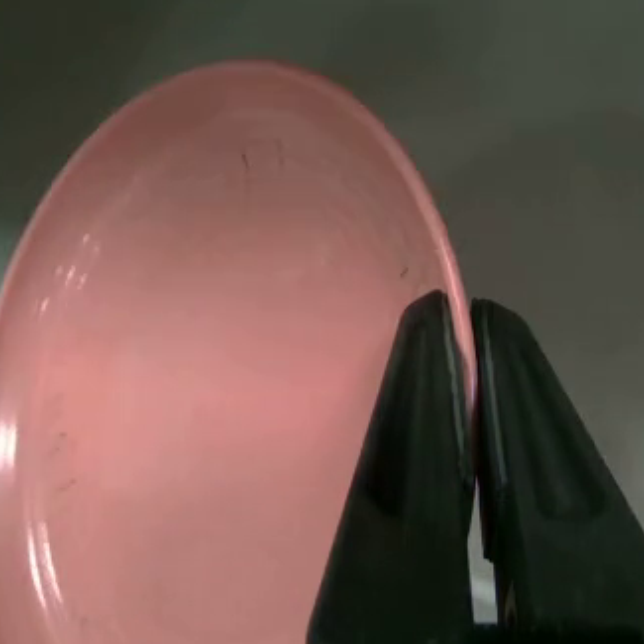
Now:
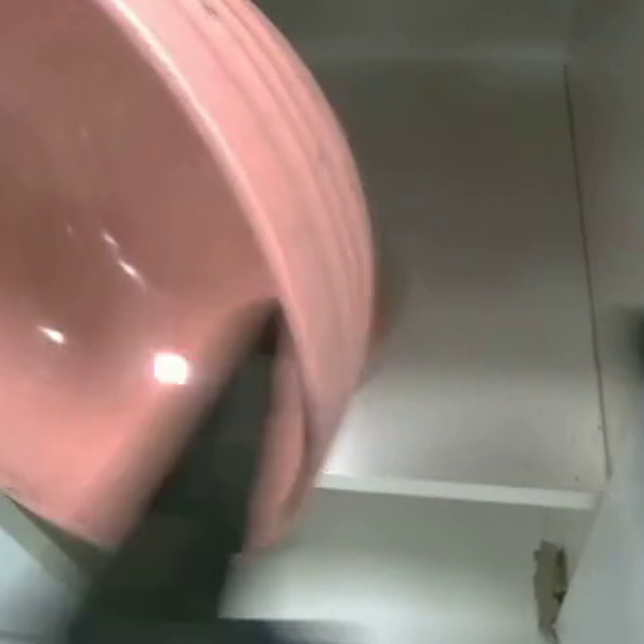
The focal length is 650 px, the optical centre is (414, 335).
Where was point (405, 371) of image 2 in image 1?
[643, 408]
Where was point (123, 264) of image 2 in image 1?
out of view
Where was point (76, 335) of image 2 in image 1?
out of view
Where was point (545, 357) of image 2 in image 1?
out of view
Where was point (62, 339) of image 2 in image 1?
out of view
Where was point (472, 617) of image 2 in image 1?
out of view
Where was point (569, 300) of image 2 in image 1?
out of view
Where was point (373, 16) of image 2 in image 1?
out of view
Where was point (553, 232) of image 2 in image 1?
out of view
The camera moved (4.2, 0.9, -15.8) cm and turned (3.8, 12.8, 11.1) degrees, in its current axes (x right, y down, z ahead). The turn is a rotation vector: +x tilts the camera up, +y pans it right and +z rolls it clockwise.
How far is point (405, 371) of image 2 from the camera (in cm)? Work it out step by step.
In image 1: (643, 408)
Lens distortion: small
Corrected for the turn = (643, 408) rotated by (-3.8, -12.8, -11.1) degrees = (504, 417)
Shift in x = 504 - 405 = 99 px
Pixels from centre = 504 - 414 = 90 px
Depth = (focal length * move right - pixels from centre * move ahead) / shift = (650 * 4.2 - 90 * (-15.8)) / 99 = (2730 - (-1422)) / 99 = 4152 / 99 = 41.9 cm
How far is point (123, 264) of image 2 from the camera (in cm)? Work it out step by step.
In image 1: out of view, so can't triangulate
Estimated depth: about 17.2 cm
